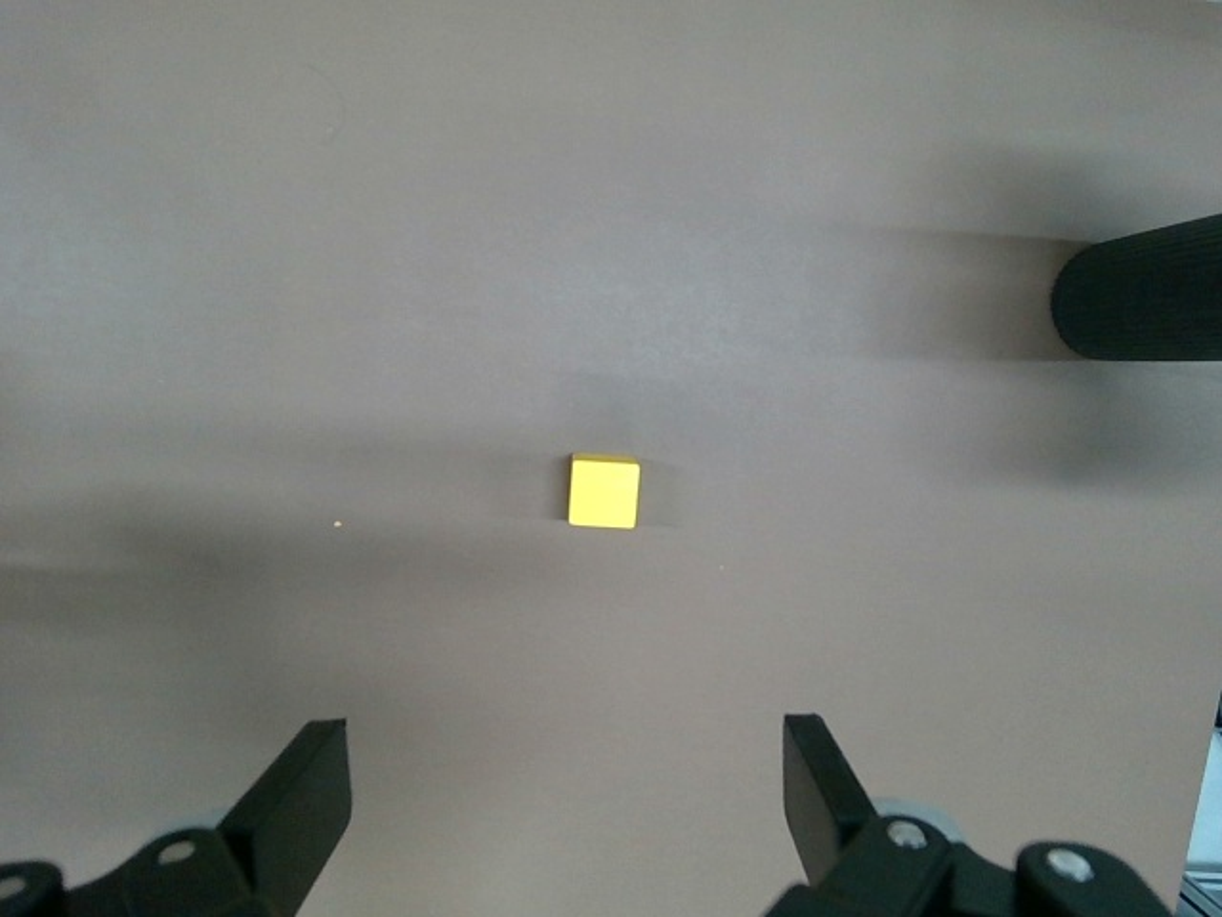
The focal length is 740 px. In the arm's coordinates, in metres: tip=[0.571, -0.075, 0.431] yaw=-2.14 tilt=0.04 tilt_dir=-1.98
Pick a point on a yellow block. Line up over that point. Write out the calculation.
Yellow block: at (604, 488)
Going straight down, the gripper lands at: (574, 484)
Gap right in the image ≈ 0.022 m
Gap up in the image ≈ -0.003 m
Image right, in the arm's axes = (cos(yaw), sin(yaw)) = (cos(-2.14), sin(-2.14)) = (-0.539, -0.842)
Image up, in the arm's axes = (-sin(yaw), cos(yaw)) = (0.842, -0.539)
Move = gap right * image right + gap up * image up = 0.022 * (-0.539, -0.842) + (-0.003) * (0.842, -0.539) = (-0.014, -0.017) m
New position = tip + move = (0.571, -0.075) + (-0.014, -0.017) = (0.557, -0.092) m
Length of the move = sqrt((-0.014)^2 + (-0.017)^2) = 0.022 m
Lined up before moving (within 0.02 m)? 0.022 >= 0.02, so no
